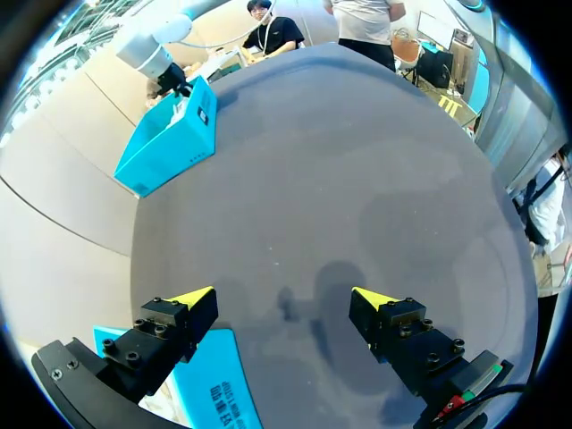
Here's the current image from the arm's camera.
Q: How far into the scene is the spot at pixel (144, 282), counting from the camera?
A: 0.357 m.
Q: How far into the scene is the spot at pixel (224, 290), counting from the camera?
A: 0.295 m.
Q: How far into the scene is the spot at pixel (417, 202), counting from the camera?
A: 0.259 m.
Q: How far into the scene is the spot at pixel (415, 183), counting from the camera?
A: 0.272 m.
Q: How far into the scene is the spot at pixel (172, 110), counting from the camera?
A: 0.584 m.
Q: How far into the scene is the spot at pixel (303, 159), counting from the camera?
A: 0.358 m.
